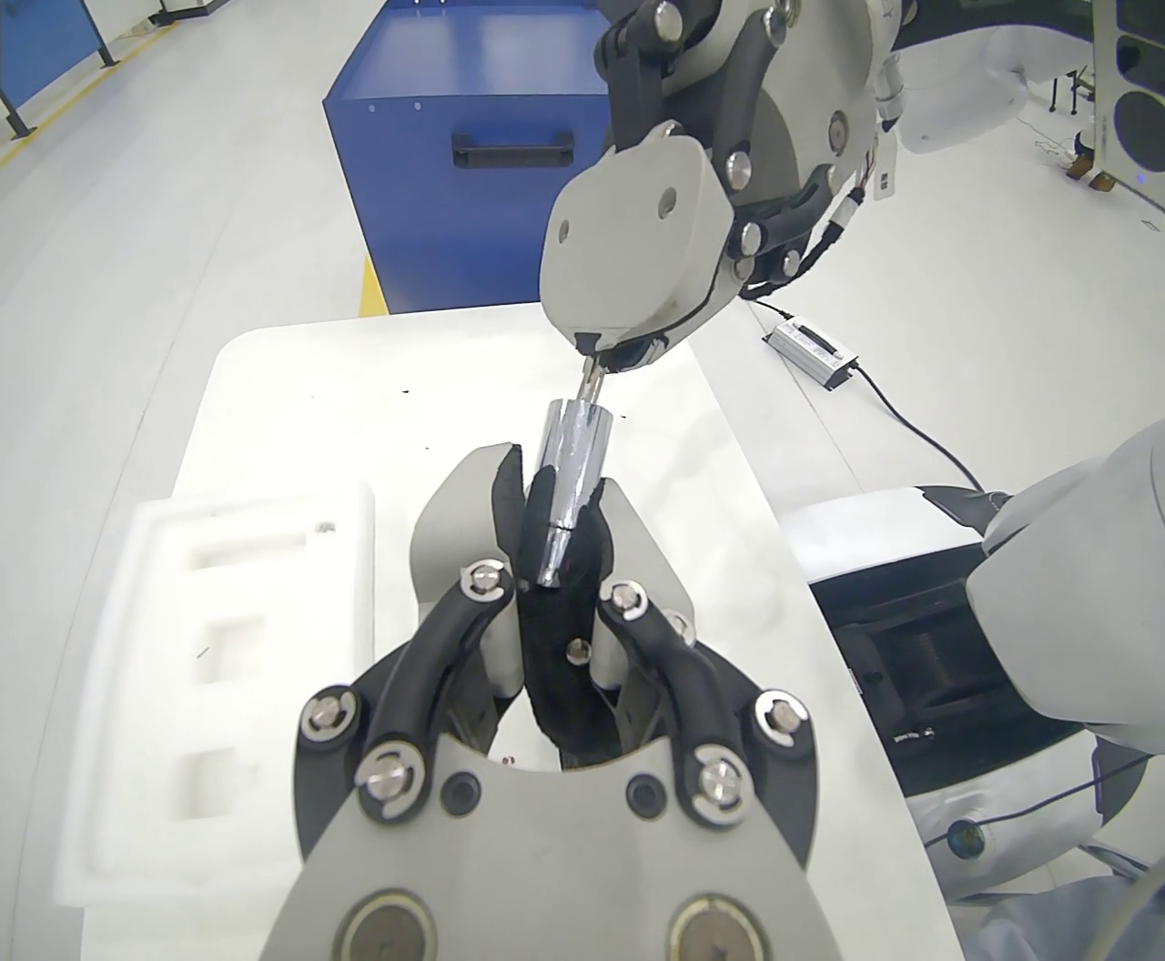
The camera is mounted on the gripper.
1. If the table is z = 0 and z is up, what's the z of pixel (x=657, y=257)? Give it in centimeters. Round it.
33 centimeters
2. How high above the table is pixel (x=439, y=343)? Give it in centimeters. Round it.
0 centimeters
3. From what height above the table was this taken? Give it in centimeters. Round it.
38 centimeters
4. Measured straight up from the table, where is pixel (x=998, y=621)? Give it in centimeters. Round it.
2 centimeters
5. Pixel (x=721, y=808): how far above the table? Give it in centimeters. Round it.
31 centimeters
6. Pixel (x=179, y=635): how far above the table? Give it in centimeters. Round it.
3 centimeters
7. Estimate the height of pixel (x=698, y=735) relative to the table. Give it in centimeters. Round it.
30 centimeters
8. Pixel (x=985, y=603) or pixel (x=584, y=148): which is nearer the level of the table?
Pixel (x=985, y=603)
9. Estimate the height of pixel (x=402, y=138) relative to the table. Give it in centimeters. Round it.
18 centimeters
